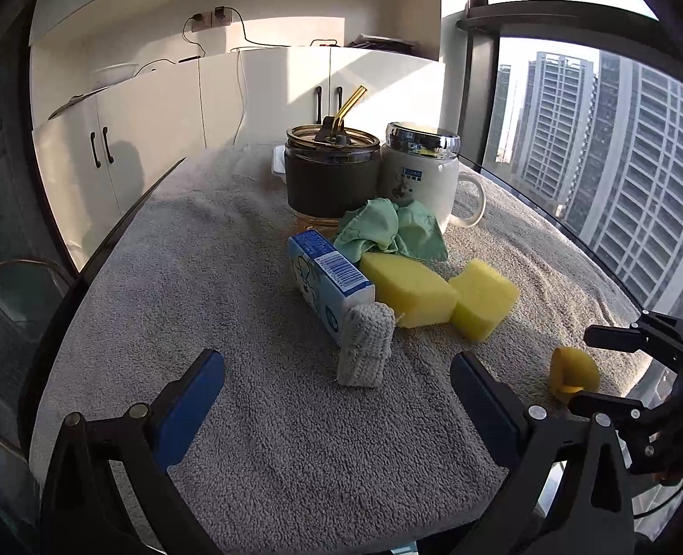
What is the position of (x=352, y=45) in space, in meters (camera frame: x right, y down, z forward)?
(0.050, -0.945, 0.822)

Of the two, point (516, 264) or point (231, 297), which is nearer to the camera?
point (231, 297)

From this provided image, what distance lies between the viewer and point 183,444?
64 millimetres

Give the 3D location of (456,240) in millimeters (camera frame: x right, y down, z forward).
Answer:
(134, -43, 299)

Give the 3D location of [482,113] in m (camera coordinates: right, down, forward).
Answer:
(0.479, -0.552, 0.718)

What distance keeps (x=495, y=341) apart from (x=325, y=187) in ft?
0.617

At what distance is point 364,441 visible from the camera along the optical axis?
0.134 metres

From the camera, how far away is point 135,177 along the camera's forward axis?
0.676 m

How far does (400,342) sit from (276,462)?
0.380 feet

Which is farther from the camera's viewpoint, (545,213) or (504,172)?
(504,172)

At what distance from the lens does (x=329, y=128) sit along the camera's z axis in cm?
24.6

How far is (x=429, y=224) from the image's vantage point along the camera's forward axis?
9.29 inches

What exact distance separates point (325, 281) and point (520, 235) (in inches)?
12.31

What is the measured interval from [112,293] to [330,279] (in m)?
0.230

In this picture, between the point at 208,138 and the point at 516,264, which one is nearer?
the point at 516,264

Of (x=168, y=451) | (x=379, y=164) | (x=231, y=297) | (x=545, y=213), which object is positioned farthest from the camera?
(x=545, y=213)

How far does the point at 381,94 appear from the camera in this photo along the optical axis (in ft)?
2.320

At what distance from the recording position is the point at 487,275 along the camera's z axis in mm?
213

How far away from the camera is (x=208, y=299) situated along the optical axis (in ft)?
0.693

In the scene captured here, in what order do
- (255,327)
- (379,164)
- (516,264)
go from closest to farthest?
(255,327) → (379,164) → (516,264)

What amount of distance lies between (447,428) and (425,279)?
0.103m

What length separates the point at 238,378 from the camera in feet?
0.523

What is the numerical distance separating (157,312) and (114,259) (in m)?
0.137
